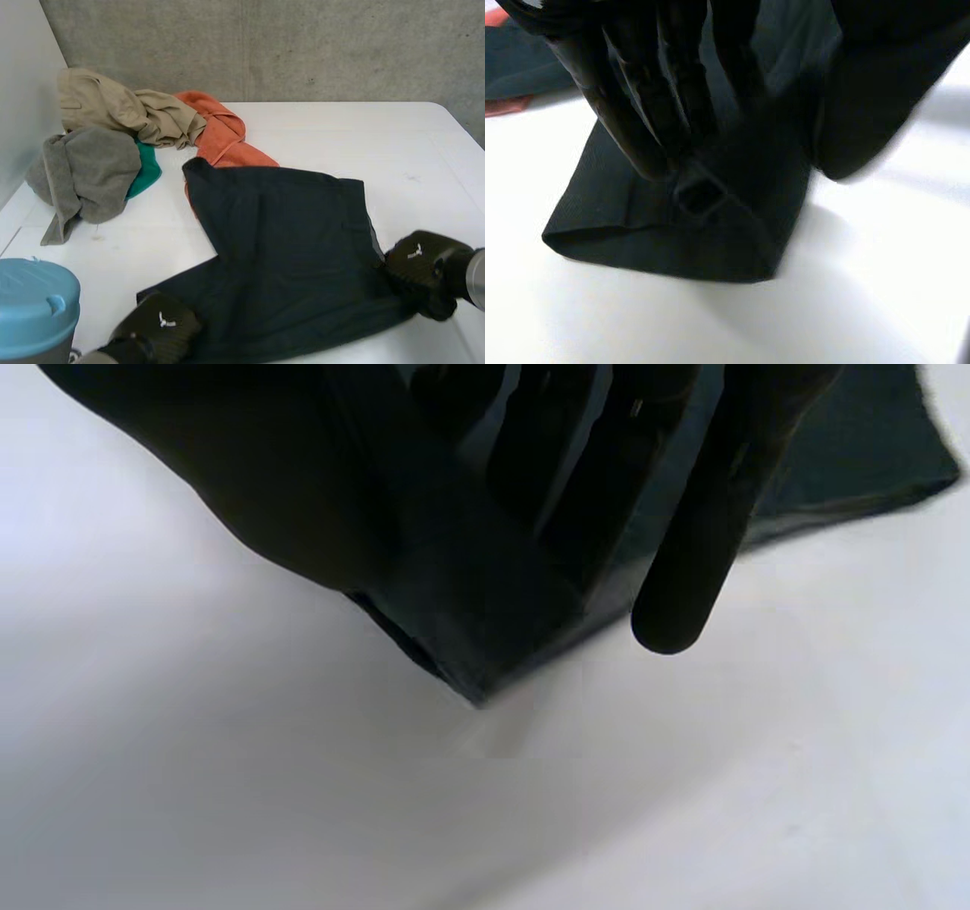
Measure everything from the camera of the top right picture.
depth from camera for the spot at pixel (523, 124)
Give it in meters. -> 0.294 m
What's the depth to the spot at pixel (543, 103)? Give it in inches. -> 12.0 in
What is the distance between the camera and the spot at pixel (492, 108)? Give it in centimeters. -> 31.0 cm
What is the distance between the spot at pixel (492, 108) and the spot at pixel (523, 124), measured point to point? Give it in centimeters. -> 5.1 cm
